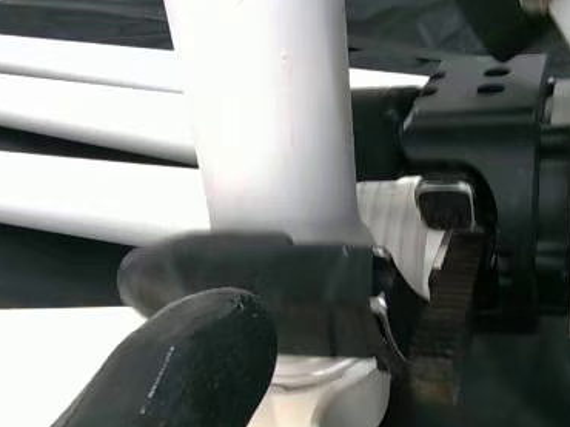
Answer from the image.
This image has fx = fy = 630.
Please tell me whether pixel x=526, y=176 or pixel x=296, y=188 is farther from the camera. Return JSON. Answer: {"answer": "pixel x=296, y=188"}
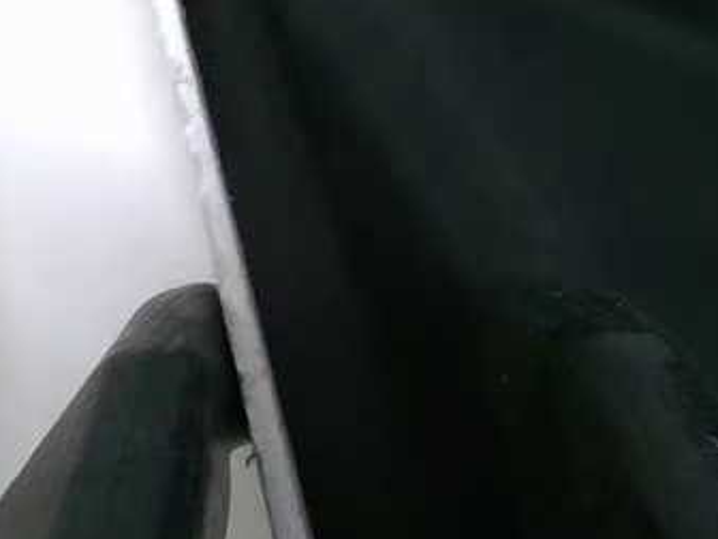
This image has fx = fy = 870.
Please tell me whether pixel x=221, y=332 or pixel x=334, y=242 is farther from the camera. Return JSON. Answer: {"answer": "pixel x=334, y=242"}
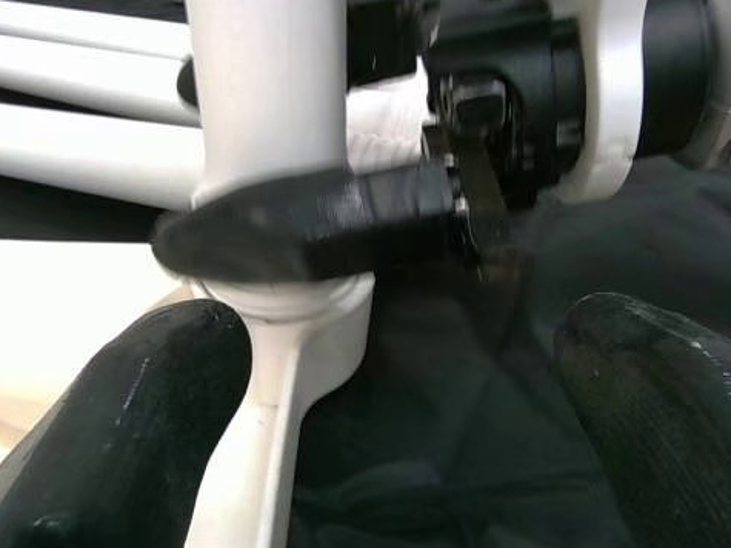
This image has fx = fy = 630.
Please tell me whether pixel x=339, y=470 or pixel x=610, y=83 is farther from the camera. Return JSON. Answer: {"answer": "pixel x=339, y=470"}
